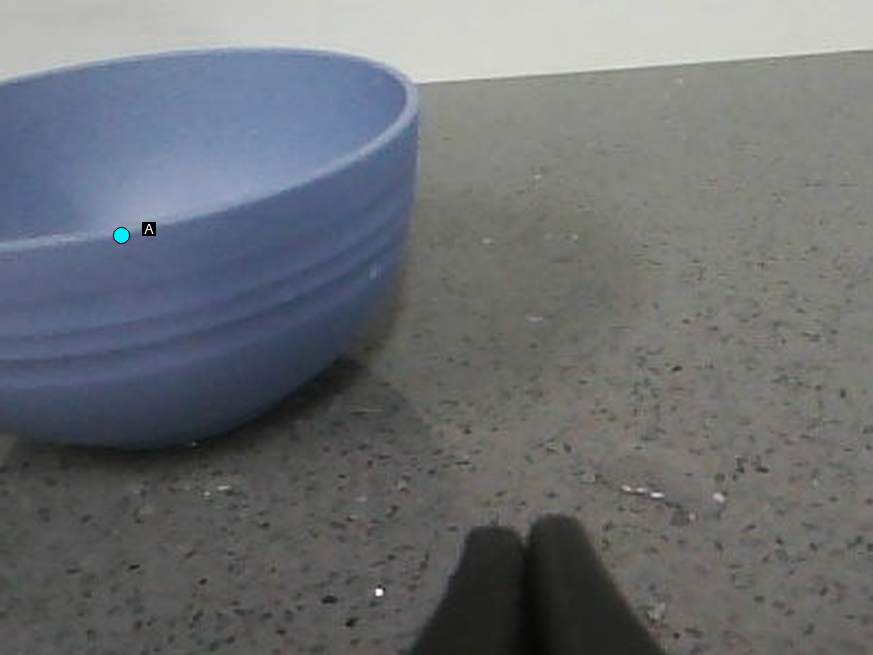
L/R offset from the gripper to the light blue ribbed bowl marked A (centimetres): left 7.7
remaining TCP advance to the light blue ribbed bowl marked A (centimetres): 9.8
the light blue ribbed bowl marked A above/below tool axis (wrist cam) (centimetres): up 1.3
